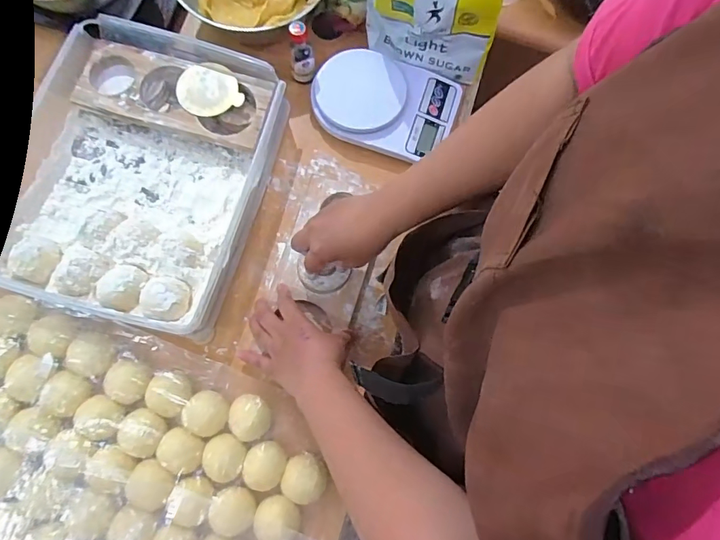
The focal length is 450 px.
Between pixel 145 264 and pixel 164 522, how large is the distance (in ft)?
0.957

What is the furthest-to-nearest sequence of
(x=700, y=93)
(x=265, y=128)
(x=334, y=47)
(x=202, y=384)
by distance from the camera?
(x=334, y=47)
(x=265, y=128)
(x=202, y=384)
(x=700, y=93)

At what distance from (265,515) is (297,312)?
22.5 cm

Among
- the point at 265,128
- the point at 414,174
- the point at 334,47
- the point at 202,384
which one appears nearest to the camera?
the point at 414,174

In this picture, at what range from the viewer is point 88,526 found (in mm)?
477

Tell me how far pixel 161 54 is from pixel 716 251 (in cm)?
65.7

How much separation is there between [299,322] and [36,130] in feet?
1.469

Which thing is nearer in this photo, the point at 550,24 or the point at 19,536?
the point at 19,536

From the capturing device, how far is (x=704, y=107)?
0.165 m

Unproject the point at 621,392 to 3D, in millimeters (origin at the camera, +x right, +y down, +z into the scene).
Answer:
(99, 46, 168)

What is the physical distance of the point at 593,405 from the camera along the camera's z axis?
17.3 cm

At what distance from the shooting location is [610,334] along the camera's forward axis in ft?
0.589

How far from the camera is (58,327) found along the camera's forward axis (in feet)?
1.733

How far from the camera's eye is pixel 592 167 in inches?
7.63

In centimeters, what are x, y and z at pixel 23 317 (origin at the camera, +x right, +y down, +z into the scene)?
(-40.0, 5.7, 53.3)

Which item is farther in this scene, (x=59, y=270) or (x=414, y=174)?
(x=59, y=270)

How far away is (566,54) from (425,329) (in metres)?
0.257

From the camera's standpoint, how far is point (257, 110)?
22.98 inches

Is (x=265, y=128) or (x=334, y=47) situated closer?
(x=265, y=128)

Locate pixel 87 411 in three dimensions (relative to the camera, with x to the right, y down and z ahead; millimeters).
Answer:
(-314, 164, 516)

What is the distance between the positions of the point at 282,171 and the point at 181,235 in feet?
0.531

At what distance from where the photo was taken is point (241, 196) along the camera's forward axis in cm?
56.9

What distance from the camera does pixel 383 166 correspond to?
2.053ft
